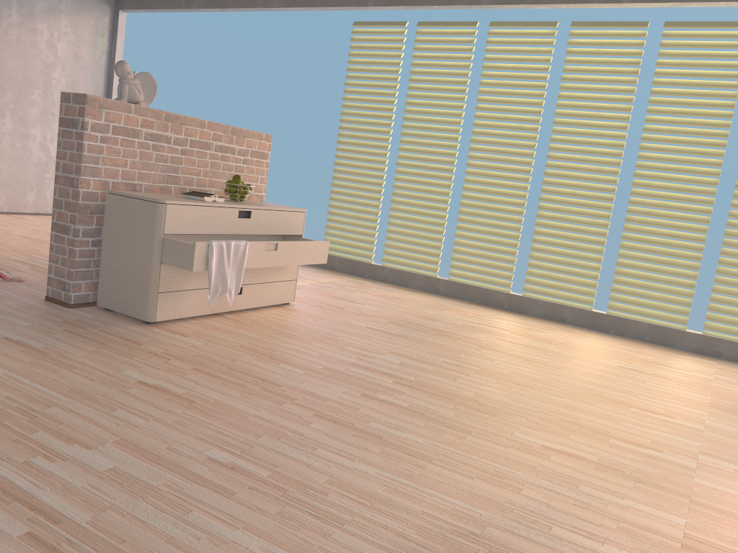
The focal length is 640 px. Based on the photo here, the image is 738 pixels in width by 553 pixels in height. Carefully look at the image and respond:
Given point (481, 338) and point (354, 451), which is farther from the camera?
point (481, 338)

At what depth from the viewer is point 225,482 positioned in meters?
1.68

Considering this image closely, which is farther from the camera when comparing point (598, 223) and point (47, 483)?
point (598, 223)

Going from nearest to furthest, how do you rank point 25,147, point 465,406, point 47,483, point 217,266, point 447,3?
point 47,483 → point 465,406 → point 217,266 → point 447,3 → point 25,147

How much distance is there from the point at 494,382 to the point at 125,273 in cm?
186

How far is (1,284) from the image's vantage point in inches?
138

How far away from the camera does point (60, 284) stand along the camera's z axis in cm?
324

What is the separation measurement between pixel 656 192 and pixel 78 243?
3.74 meters

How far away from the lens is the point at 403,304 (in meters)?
4.64

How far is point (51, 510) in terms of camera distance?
144 centimetres

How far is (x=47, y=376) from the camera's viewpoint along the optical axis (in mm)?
2241

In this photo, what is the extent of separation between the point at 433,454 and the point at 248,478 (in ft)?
2.06

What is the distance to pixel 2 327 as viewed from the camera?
2.73 metres

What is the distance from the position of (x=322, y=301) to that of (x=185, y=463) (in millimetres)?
2613

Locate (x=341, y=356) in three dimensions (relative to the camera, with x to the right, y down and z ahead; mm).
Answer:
(-132, 382, 3037)

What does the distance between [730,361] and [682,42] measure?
2.20 m

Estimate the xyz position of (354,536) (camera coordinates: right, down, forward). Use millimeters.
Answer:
(-35, 615, 1513)

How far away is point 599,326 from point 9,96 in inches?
233

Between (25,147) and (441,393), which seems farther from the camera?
(25,147)

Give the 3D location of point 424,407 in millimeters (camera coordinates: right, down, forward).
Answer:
(218, 511, 2496)

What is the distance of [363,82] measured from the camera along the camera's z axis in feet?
18.5

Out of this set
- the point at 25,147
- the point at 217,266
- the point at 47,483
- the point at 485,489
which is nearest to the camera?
the point at 47,483

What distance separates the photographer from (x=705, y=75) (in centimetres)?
431
